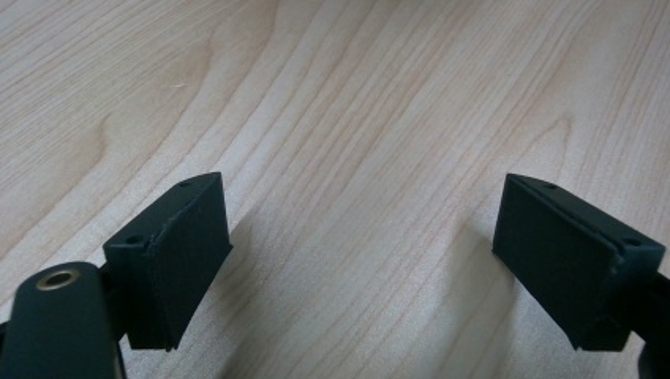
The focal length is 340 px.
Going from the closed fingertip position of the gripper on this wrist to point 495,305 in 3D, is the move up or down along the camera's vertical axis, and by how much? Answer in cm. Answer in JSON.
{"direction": "down", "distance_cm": 2.5}

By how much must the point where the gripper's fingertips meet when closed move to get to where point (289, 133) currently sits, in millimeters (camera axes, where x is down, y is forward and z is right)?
(-27, 6, -25)

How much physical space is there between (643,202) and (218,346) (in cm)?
13.6

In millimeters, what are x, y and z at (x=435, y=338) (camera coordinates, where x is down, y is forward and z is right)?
(40, 91, 27)

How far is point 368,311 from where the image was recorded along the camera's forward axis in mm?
94

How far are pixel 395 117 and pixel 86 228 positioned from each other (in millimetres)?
106

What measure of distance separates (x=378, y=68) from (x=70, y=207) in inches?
4.55

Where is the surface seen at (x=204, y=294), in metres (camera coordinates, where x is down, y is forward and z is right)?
(0.028, 0.090, -0.034)

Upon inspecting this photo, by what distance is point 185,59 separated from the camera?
0.441 ft

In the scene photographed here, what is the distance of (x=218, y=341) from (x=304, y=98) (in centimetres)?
8.4

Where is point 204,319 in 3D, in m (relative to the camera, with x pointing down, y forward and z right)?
(0.035, 0.093, -0.035)

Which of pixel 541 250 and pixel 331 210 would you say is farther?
pixel 331 210

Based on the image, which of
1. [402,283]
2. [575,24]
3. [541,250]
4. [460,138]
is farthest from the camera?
[575,24]

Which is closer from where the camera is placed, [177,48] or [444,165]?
[444,165]

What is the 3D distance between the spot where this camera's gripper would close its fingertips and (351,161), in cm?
1.7

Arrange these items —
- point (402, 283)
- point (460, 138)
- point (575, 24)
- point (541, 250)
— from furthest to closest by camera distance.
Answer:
1. point (575, 24)
2. point (460, 138)
3. point (402, 283)
4. point (541, 250)

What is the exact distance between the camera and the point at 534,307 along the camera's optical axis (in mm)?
94

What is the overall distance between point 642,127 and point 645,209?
1.34 inches

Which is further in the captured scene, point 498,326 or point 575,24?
point 575,24

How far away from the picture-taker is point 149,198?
0.108m

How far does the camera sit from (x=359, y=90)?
128mm

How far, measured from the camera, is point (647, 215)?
0.107 metres

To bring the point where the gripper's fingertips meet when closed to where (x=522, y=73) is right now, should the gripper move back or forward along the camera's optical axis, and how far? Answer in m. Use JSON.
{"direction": "forward", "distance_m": 0.019}

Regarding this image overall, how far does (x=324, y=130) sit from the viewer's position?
120mm

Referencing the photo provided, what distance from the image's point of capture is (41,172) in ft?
0.368

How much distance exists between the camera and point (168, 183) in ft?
0.362

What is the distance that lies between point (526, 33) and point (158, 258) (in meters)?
0.158
